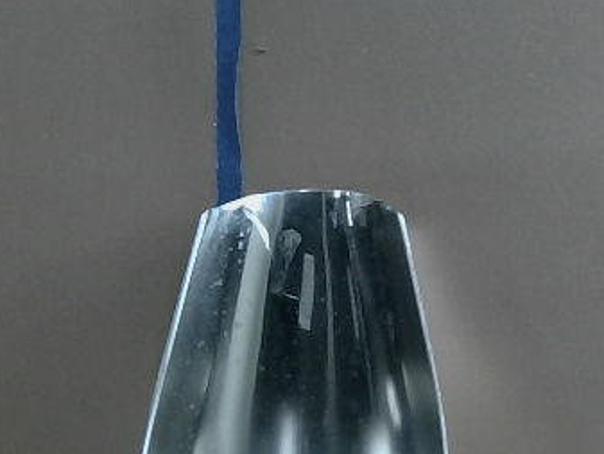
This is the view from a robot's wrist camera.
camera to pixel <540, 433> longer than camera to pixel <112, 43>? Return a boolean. false
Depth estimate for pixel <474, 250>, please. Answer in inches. 11.7 in
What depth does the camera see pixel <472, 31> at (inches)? 12.0 in
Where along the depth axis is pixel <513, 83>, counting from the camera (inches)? 11.8 in
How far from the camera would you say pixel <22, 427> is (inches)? 12.5 in
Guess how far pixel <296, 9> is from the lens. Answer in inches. 12.5 in
